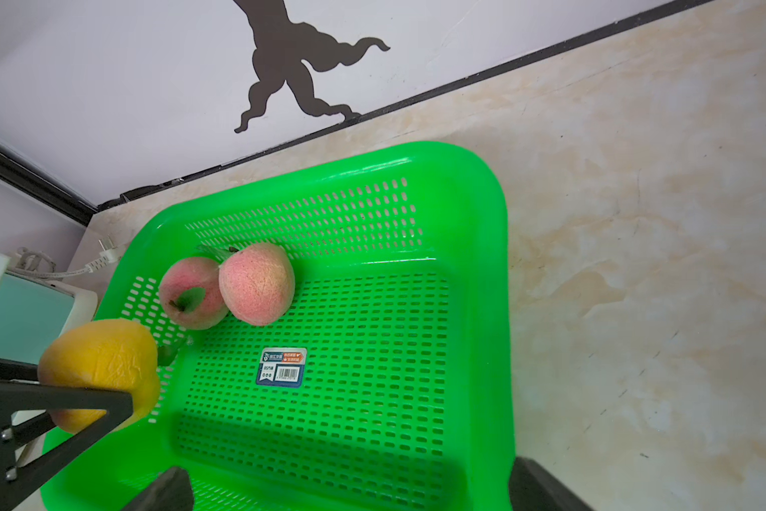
- Would lifting the peach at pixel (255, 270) straight up in the picture leave it on the left side of the image?
= yes
- Does the peach lie within pixel columns 0 to width / 2?
= yes
